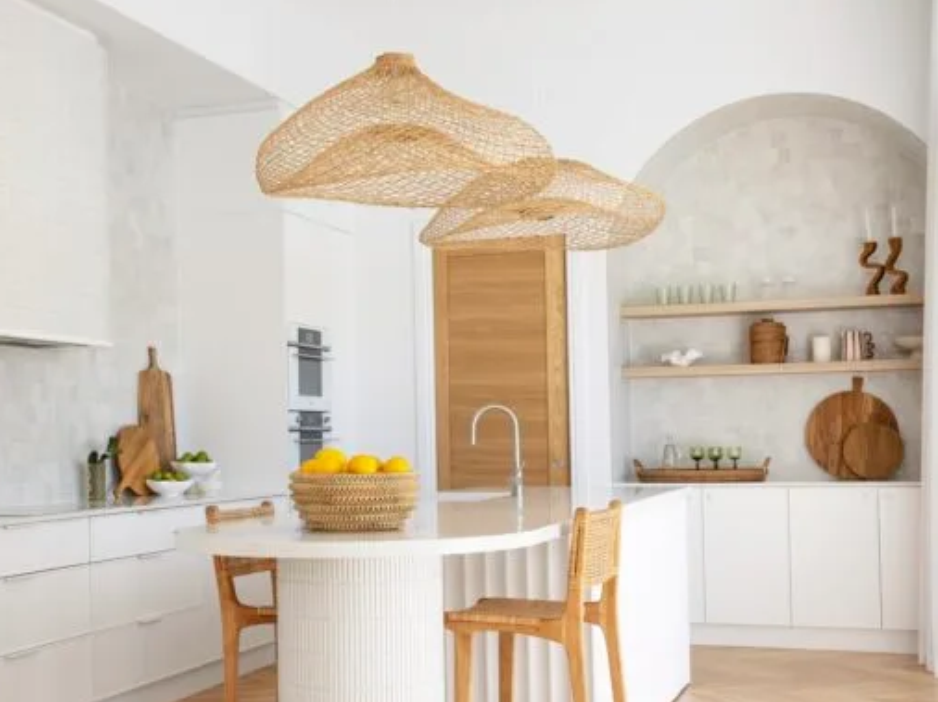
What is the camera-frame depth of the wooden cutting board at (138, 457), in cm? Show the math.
Opposite edges: (138, 424), (138, 499)
Real span parallel to the image plane ≈ 33.8 cm
Span in pixels = 499 - 424 = 75 px
Focal length ≈ 1460 px
Distance = focal length · real span / span in pixels = 1460 · 33.8 / 75 = 658.0 cm
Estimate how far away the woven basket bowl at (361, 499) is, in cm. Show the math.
Opposite edges: (291, 502), (416, 502)
Real span parallel to the image plane ≈ 31.0 cm
Span in pixels = 416 - 291 = 125 px
Distance = focal length · real span / span in pixels = 1460 · 31.0 / 125 = 362.1 cm
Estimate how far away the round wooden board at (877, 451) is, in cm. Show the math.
Opposite edges: (841, 451), (905, 451)
Real span parallel to the image plane ≈ 32.3 cm
Span in pixels = 905 - 841 = 64 px
Distance = focal length · real span / span in pixels = 1460 · 32.3 / 64 = 736.8 cm
